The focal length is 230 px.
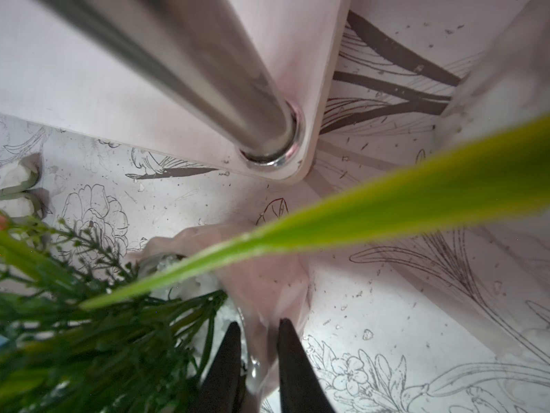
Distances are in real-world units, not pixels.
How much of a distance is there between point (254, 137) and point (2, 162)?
0.411 meters

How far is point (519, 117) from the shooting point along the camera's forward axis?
2.93 inches

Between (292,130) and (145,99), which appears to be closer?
(292,130)

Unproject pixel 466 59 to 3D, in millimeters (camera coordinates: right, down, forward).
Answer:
(105, -76, 135)

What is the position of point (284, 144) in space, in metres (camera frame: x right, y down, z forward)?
(0.003, -0.023, 0.091)

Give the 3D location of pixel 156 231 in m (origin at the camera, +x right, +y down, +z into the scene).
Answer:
(-0.105, 0.021, 0.198)

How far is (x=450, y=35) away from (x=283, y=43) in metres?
0.106

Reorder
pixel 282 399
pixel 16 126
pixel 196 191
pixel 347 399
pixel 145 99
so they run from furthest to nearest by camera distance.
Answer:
pixel 16 126, pixel 196 191, pixel 347 399, pixel 145 99, pixel 282 399

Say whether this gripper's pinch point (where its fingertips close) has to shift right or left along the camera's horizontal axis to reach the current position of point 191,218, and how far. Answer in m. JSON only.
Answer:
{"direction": "left", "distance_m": 0.063}

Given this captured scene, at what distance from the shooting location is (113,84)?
0.430ft

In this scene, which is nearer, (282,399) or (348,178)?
(282,399)

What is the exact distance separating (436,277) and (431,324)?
0.080 feet

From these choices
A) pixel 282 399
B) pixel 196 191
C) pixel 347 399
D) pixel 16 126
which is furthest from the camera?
pixel 16 126

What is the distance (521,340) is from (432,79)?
134 mm

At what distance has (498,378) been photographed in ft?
0.419

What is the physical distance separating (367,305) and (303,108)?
11.5 centimetres

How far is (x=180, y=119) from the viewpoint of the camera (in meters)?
0.114

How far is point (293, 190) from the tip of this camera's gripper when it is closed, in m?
0.091

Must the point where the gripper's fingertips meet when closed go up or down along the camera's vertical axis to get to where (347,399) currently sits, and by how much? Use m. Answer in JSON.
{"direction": "down", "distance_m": 0.062}

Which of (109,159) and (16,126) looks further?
(16,126)

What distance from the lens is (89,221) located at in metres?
0.225

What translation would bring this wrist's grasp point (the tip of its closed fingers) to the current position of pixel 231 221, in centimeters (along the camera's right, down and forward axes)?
(-2.7, -3.9, 8.0)

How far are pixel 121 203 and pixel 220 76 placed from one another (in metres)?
0.214

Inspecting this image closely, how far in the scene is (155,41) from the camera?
0.036 meters

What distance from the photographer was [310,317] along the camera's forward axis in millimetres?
157

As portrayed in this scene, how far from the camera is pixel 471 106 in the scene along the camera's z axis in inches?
3.68

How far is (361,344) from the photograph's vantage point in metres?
0.147
